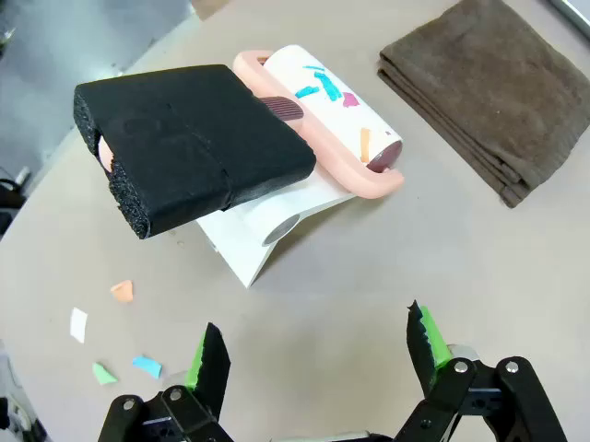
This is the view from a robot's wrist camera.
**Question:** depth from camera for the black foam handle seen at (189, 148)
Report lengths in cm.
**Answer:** 11.8 cm

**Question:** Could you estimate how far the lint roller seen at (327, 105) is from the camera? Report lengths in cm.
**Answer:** 18.6 cm

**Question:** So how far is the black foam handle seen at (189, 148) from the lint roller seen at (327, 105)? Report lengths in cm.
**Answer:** 10.0 cm

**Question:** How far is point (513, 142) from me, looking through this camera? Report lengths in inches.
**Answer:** 8.5 in

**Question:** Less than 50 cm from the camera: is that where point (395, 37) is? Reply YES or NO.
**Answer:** YES

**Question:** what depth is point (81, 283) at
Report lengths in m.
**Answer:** 0.272 m

